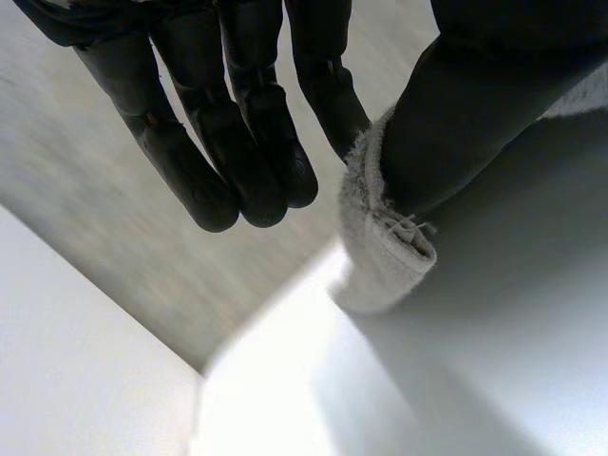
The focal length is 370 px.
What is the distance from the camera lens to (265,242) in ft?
1.971

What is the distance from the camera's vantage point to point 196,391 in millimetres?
548

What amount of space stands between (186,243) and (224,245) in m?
0.058

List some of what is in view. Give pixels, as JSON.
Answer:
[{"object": "cloth", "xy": [385, 247]}]

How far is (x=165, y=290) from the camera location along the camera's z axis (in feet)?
1.929

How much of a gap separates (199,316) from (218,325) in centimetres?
3.5

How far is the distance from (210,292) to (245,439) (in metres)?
0.278

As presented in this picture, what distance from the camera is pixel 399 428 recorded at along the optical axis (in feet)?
0.803

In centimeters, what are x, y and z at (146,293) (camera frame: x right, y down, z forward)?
(-24.8, 9.7, 58.4)

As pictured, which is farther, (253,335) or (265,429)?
(253,335)

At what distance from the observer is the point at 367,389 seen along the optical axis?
29.3 cm

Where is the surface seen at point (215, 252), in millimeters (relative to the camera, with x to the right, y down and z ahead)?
(-141, 33, 588)

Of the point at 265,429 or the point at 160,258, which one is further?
the point at 160,258

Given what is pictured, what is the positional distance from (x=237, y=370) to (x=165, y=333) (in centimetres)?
17.9

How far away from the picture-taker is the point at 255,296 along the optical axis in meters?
0.618

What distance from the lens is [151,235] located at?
56.2 cm

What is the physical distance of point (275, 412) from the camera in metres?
0.362
